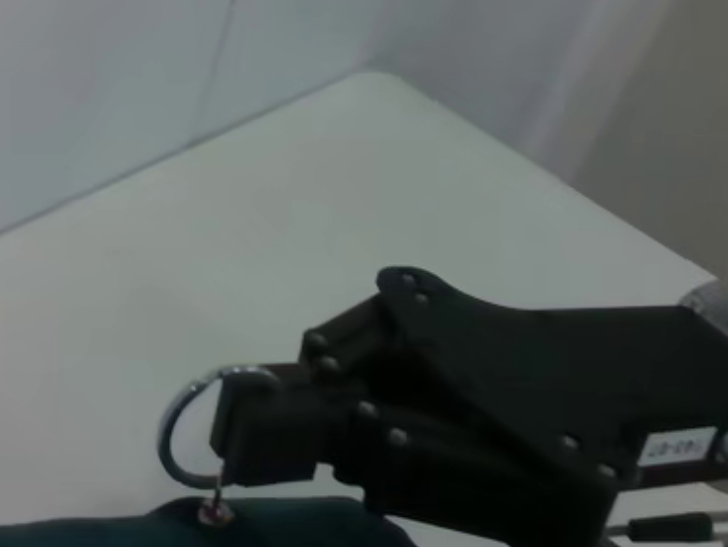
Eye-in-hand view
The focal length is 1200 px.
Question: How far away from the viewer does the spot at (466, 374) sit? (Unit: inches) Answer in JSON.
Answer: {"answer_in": 10.2}

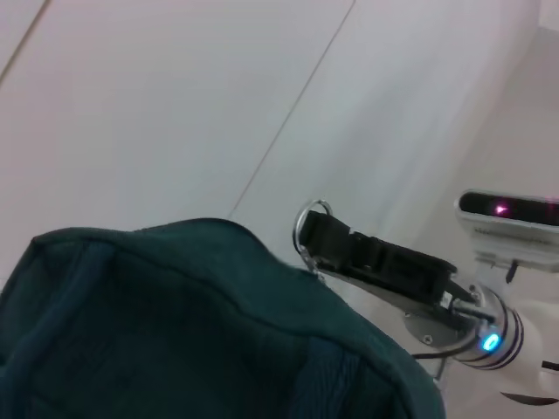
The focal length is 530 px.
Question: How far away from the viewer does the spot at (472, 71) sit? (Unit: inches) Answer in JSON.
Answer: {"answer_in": 50.9}

